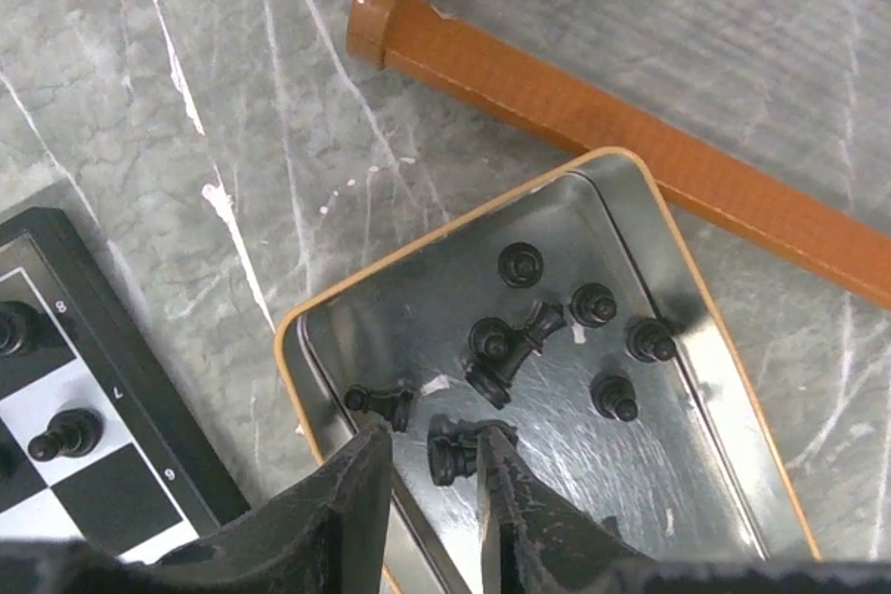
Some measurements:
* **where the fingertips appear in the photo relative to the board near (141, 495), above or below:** above
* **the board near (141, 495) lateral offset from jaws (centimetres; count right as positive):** -10.0
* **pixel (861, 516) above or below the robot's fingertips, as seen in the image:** below
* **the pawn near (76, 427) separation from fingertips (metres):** 0.129
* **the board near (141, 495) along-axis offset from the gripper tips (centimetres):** 1.6
